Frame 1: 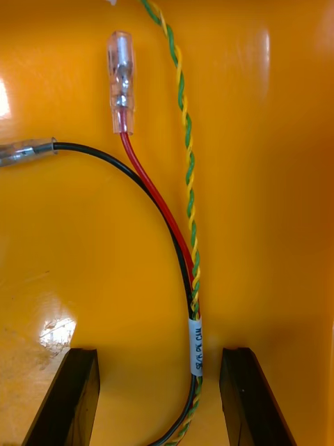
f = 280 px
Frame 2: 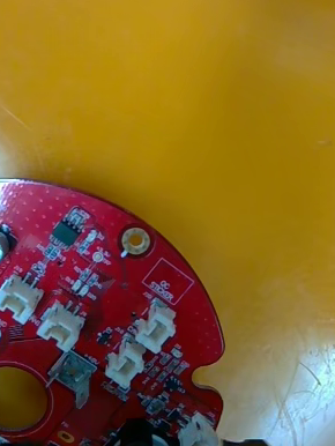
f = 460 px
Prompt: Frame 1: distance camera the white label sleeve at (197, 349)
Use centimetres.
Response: 9.5

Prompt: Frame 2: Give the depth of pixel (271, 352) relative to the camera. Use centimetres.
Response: 12.4

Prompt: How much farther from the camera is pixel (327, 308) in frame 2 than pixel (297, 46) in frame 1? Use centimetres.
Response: 5.3

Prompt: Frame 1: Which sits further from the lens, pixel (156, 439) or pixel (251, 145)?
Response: pixel (156, 439)

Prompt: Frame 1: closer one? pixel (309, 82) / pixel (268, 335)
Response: pixel (309, 82)

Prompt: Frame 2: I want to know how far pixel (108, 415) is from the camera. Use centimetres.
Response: 10.7

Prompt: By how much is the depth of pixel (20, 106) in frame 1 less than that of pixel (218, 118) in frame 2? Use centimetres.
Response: 3.9

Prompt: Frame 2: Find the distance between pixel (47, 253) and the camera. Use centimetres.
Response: 9.7

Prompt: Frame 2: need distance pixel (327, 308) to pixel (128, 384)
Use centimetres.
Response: 6.0

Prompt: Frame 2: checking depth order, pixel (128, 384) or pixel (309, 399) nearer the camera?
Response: pixel (128, 384)

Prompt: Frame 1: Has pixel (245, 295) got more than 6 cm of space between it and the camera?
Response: Yes.

